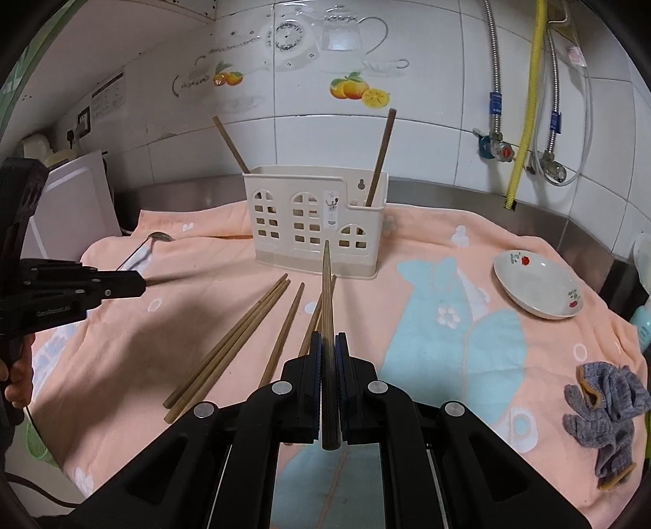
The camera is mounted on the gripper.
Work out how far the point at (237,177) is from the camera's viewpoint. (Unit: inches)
17 in.
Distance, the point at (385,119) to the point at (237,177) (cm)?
28 cm.
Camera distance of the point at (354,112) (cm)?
35 cm.
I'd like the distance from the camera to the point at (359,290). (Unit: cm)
33 cm.
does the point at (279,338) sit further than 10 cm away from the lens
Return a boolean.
True
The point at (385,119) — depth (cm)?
35 cm.
